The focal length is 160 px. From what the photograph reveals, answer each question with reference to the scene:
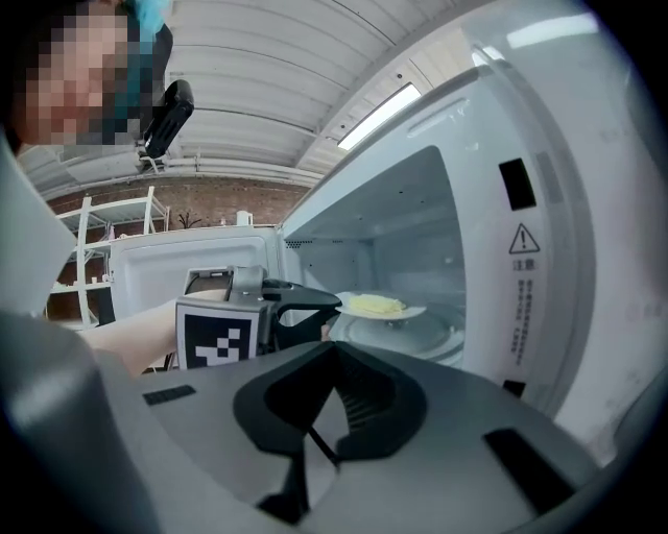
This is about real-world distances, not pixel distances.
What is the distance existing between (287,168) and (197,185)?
51.25 inches

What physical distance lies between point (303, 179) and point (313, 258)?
2.44m

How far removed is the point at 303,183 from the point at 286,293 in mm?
2680

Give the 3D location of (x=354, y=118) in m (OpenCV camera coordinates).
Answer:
(0.240, -1.785, 1.522)

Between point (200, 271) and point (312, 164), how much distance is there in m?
2.86

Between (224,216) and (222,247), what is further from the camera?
(224,216)

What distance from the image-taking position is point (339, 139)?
6.197ft

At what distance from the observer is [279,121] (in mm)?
1446

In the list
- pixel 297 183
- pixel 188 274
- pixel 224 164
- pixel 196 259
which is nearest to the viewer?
pixel 188 274

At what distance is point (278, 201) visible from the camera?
230.8cm

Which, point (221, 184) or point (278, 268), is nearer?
point (278, 268)

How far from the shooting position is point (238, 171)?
5.734ft

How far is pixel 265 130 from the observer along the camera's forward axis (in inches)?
61.31

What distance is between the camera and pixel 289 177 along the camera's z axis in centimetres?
219.1

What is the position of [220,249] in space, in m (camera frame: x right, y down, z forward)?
(-0.181, -0.021, 0.217)

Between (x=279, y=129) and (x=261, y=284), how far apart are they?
2361 millimetres

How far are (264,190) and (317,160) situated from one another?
3.280 feet

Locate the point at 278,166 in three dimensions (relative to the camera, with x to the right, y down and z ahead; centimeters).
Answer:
(-78.7, -134.9, 191.8)

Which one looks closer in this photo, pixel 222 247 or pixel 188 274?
pixel 188 274

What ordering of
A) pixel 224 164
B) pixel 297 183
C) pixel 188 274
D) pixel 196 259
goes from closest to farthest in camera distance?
pixel 188 274 → pixel 196 259 → pixel 224 164 → pixel 297 183

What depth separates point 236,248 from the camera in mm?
230

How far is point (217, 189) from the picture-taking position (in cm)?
179.5

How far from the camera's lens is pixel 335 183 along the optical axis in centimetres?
11.9
